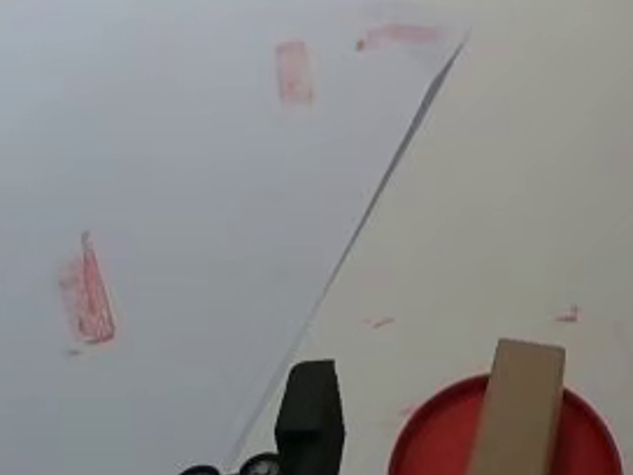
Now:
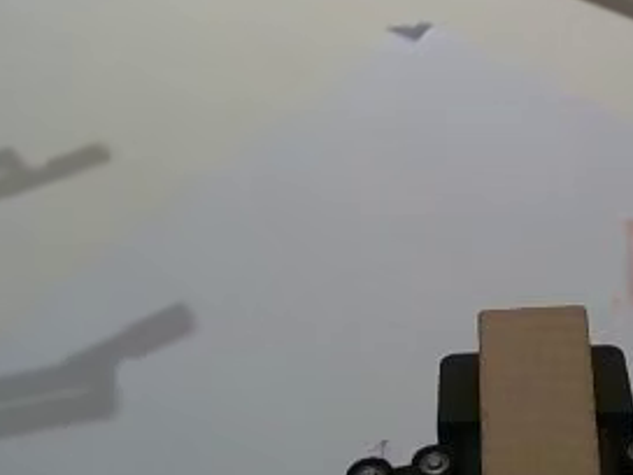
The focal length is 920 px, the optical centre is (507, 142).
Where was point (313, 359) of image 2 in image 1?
[18, 195]
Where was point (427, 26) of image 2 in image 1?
out of view
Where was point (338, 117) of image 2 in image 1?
[20, 24]
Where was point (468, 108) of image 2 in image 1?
out of view
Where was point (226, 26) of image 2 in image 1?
out of view
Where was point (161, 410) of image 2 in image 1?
out of view
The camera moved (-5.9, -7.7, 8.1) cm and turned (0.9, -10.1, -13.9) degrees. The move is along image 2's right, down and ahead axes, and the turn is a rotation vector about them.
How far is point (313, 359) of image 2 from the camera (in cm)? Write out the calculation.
Same point in image 1: (18, 195)
Lens distortion: small
With the camera's turn undone = (18, 195) rotated by (-0.9, 10.1, 13.9) degrees = (208, 113)
Parallax in y = 113 − 359 = -246 px
Pixels from centre = 113 − 142 = -29 px
Depth = (focal length × move down − pixels from centre × move ahead) ÷ parallax = (920 × (-7.7) − (-29) × 8.1) ÷ (-246) = (-7084 − (-234.9)) ÷ (-246) = -6849.1 ÷ (-246) = 27.8 cm
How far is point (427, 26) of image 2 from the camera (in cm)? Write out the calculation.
Same point in image 1: out of view, so can't triangulate
Depth by eye ≈ 39.5 cm
